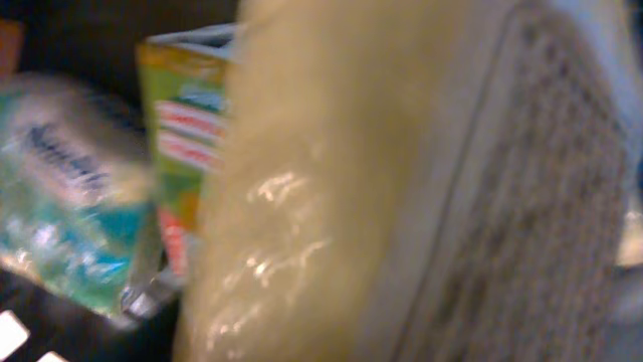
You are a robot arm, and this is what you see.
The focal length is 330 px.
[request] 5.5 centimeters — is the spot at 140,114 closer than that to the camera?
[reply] No
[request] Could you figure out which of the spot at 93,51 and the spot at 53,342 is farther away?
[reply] The spot at 53,342
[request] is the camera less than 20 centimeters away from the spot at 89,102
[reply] Yes
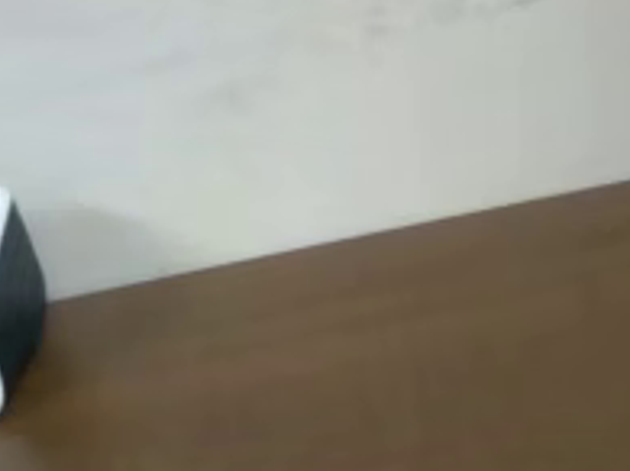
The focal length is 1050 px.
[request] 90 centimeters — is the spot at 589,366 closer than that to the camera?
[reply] Yes
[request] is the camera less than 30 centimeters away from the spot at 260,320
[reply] No
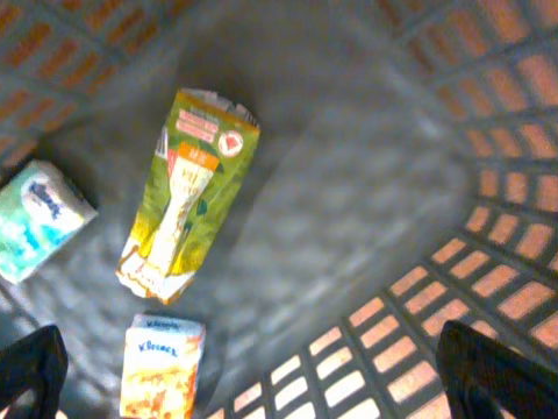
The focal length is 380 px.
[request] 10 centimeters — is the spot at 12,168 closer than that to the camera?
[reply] No
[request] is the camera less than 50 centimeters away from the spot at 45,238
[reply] Yes
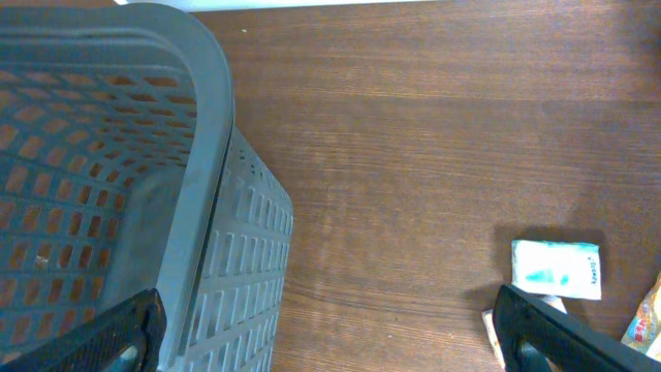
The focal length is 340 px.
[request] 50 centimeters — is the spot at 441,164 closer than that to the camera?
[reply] Yes
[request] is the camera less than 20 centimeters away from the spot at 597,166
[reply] No
